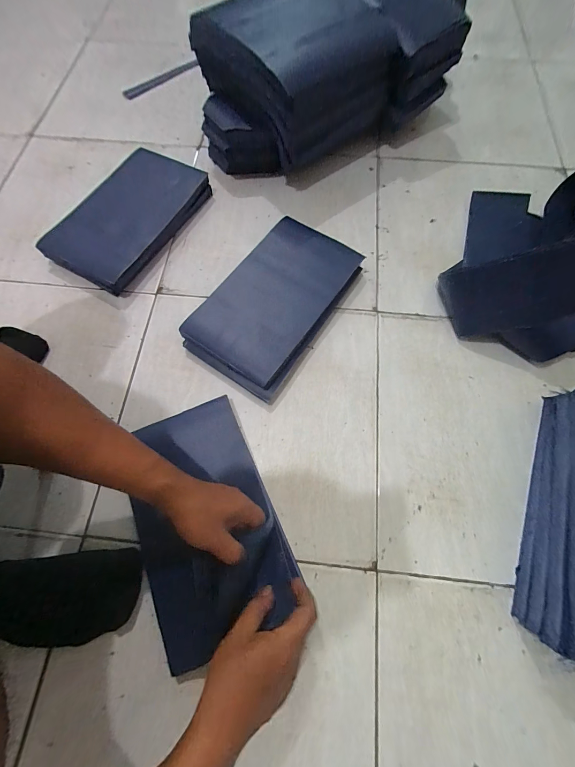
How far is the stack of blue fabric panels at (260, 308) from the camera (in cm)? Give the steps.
Opposite edges: (319, 232), (220, 373)
Real span ≈ 29.8 cm
Span in pixels = √((319 - 220)² + (373 - 232)²) = 172 px
Focal length ≈ 310 px
Depth = focal length × real span / span in pixels = 310 × 29.8 / 172 = 53.7 cm
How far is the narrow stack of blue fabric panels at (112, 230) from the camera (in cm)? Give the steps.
Opposite edges: (180, 162), (75, 275)
Real span ≈ 30.2 cm
Span in pixels = √((180 - 75)² + (275 - 162)²) = 154 px
Depth = focal length × real span / span in pixels = 310 × 30.2 / 154 = 60.8 cm
